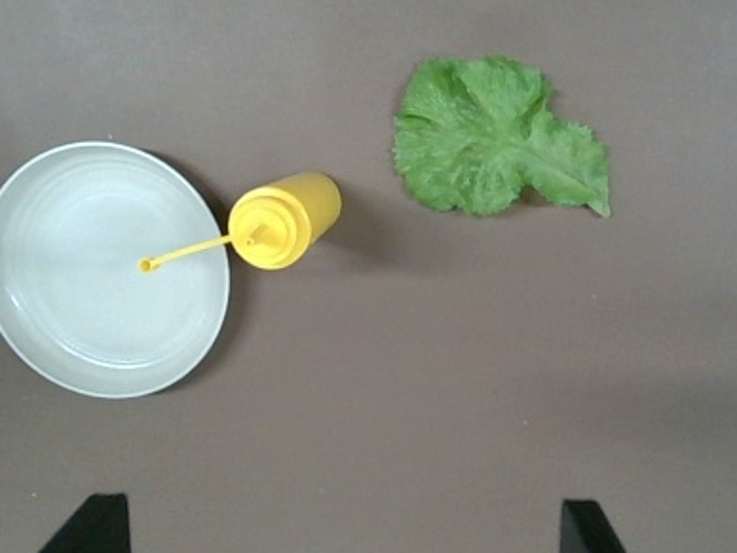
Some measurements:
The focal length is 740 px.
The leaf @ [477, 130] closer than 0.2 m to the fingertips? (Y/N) N
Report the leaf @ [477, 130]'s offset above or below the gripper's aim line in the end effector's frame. 0.101 m up
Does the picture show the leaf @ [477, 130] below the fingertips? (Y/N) N
